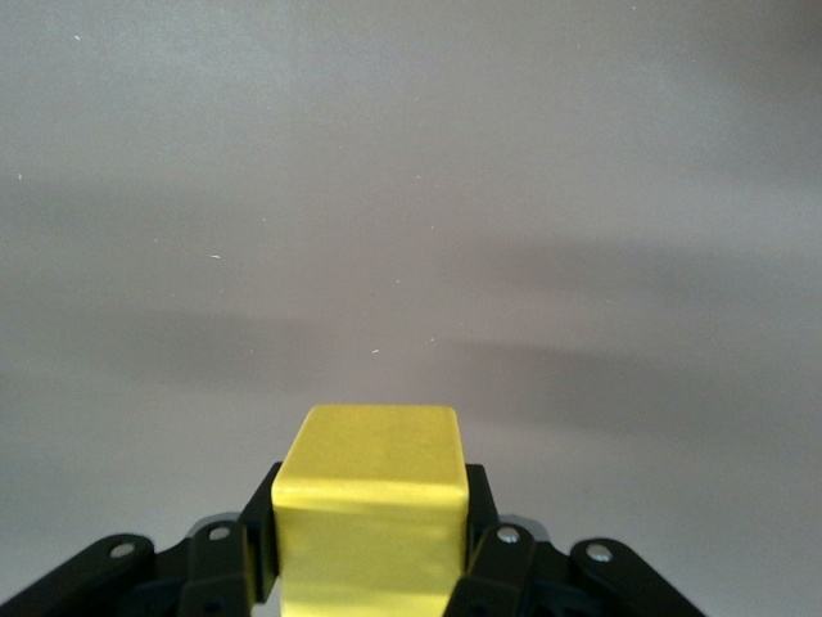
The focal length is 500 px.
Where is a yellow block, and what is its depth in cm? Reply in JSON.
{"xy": [369, 491], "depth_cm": 12.5}
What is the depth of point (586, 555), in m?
0.106
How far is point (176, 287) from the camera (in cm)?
33.6
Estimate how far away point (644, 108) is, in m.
0.285
